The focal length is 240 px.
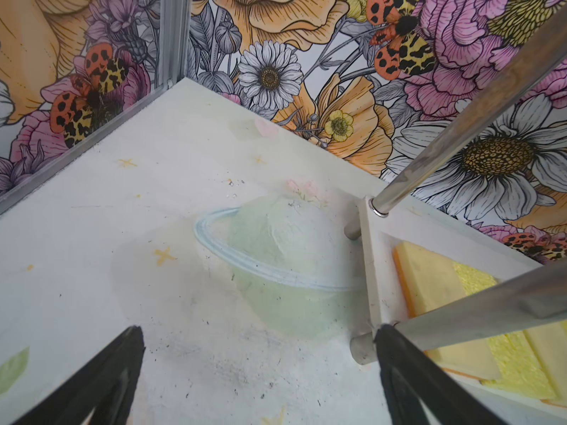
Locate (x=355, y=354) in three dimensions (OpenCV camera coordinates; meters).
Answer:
(0.078, 0.147, 0.277)

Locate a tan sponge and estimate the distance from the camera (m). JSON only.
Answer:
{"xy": [433, 284], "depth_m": 0.267}

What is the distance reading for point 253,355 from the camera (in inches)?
9.37

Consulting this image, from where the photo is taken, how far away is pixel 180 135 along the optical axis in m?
0.369

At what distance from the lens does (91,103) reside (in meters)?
0.306

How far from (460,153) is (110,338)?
0.618 m

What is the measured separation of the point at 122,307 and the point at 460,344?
312 millimetres

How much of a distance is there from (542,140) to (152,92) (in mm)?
706

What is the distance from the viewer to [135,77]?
375 millimetres

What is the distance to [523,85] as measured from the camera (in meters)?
0.215

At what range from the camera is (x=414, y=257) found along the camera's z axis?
282mm

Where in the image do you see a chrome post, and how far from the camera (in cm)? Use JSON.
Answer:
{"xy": [445, 144], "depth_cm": 26.6}

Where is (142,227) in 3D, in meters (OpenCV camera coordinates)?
(-0.162, 0.016, 0.261)

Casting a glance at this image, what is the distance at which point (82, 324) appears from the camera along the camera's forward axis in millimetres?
193

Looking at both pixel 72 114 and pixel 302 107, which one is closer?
pixel 72 114

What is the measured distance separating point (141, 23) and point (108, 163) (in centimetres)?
22.2

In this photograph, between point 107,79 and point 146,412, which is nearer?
point 146,412

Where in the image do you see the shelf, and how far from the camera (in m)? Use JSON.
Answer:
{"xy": [369, 264], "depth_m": 0.289}

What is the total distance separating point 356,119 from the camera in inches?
19.20

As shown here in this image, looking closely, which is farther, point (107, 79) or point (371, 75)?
point (371, 75)
